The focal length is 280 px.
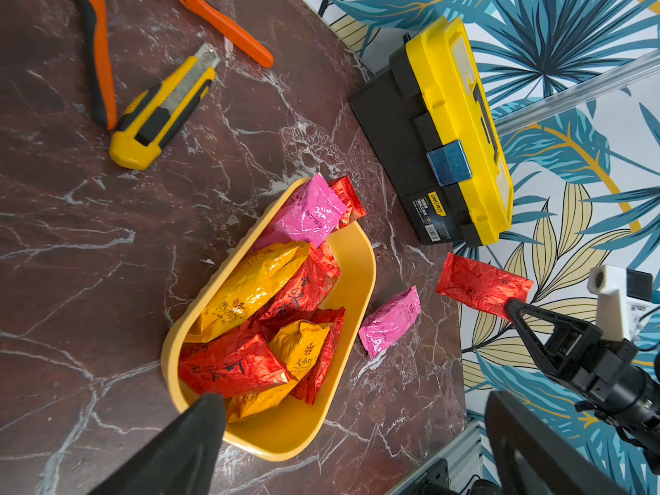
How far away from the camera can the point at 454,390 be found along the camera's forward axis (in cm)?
62.3

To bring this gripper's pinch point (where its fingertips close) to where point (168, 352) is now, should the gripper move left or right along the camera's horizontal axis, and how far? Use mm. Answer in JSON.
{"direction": "left", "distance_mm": 122}

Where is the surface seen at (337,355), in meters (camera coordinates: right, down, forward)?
(0.010, 0.115, 0.315)

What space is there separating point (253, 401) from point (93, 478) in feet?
0.364

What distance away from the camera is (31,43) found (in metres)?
0.225

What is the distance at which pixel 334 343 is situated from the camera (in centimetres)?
31.1

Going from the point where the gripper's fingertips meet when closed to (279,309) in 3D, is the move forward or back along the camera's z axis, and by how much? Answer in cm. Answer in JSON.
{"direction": "forward", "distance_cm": 18.3}

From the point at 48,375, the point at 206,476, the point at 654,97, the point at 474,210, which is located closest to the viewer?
the point at 206,476

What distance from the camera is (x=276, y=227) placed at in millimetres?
288

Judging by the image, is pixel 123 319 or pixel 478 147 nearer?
pixel 123 319

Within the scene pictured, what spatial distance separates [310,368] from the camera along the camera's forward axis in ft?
0.942

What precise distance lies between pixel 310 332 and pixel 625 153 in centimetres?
77.6

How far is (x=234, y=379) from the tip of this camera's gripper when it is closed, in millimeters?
156

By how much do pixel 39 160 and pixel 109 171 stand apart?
0.038 metres

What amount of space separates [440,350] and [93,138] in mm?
648

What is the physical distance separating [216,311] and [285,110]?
0.914 ft

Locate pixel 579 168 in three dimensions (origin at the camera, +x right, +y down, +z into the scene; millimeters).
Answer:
(597, -176, 609)

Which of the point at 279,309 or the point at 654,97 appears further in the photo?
the point at 654,97

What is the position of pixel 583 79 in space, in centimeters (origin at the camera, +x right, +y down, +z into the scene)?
(60.1, -37.3, 60.3)

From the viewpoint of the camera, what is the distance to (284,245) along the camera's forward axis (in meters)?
0.267

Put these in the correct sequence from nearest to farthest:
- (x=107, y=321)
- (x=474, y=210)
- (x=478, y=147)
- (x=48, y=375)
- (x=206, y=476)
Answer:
(x=206, y=476) < (x=48, y=375) < (x=107, y=321) < (x=478, y=147) < (x=474, y=210)

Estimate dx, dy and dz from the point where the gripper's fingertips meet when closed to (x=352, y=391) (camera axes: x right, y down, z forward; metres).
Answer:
(0.025, 0.144, 0.305)

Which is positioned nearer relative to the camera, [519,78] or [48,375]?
[48,375]

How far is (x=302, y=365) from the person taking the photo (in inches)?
10.52

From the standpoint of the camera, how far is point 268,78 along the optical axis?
375 millimetres

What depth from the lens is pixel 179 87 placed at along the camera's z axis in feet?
0.906

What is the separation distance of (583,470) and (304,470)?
1.143 feet
